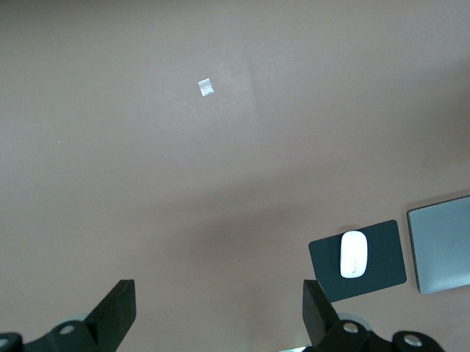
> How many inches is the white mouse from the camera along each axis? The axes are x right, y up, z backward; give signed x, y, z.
10.3, -7.6, -25.1
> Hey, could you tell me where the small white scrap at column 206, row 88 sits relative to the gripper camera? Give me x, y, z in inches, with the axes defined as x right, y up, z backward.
-2.4, 7.3, -22.7
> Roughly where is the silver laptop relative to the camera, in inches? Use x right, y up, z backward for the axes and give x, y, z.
18.0, -4.3, -25.2
